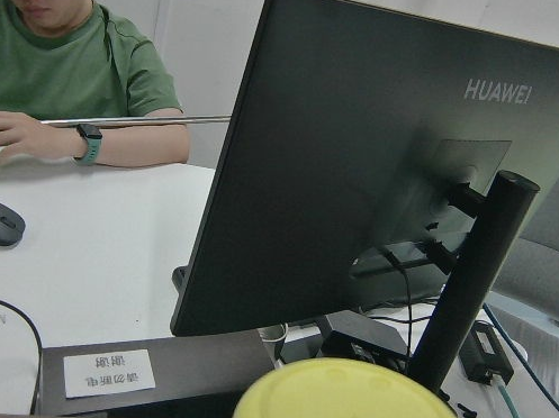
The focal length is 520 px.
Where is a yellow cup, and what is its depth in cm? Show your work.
Pixel: (324, 405)
Edge pixels: (237, 406), (445, 406)
Span in pixels = 445 - 237 = 208 px
Real span ≈ 5.7 cm
Depth = focal length · real span / span in pixels = 520 · 5.7 / 208 = 14.2 cm
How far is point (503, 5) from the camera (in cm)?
158.1
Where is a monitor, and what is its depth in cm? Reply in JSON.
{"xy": [371, 107], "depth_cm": 41.3}
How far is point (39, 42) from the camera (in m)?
1.053
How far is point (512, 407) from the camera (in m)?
0.640
